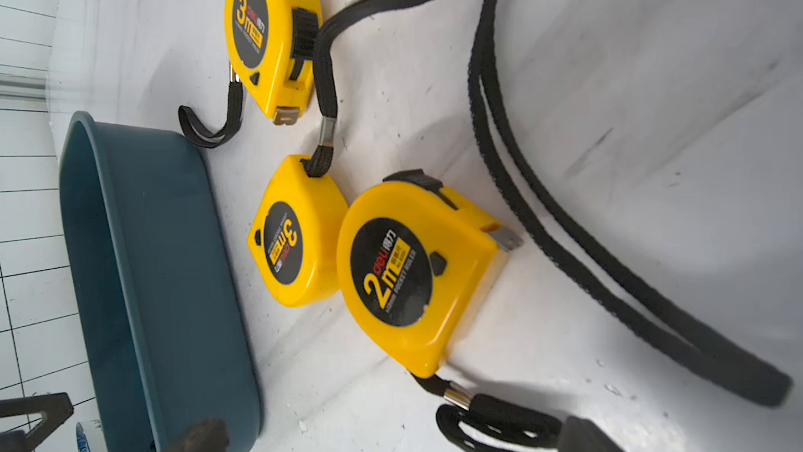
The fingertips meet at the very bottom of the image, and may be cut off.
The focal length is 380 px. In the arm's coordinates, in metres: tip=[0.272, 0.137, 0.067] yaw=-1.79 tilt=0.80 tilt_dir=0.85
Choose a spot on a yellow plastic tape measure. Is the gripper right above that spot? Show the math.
Yellow plastic tape measure: pixel (272, 1)
Going straight down, the gripper lands at: (497, 362)
Offset right in the image ≈ -0.087 m
Offset up in the image ≈ 0.126 m
Image right, in the arm's axes = (cos(yaw), sin(yaw)) = (cos(-1.79), sin(-1.79)) = (-0.217, -0.976)
Image up, in the arm's axes = (-sin(yaw), cos(yaw)) = (0.976, -0.217)
Move = offset right × image right + offset up × image up = -0.087 × (-0.217, -0.976) + 0.126 × (0.976, -0.217) = (0.142, 0.058) m
Target = tip + move = (0.272, 0.137) + (0.142, 0.058) = (0.414, 0.195) m
Distance to move = √(0.142² + 0.058²) = 0.153 m
Lined up (within 0.02 m)? 0.153 ≥ 0.02, so no
